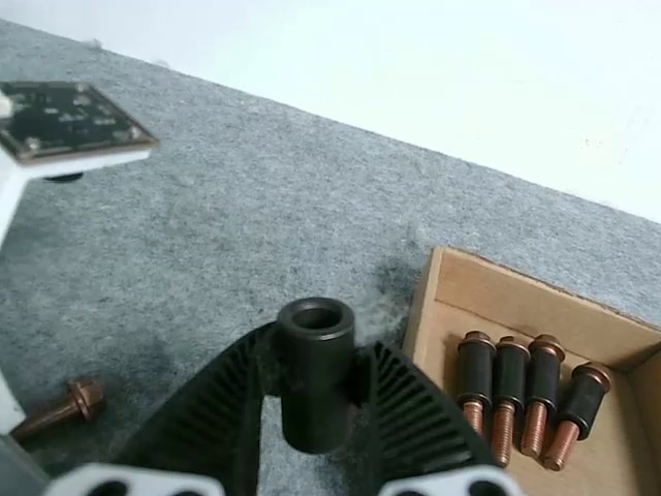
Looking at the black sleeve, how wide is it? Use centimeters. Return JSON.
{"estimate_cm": 2.1}
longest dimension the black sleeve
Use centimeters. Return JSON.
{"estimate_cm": 4.1}
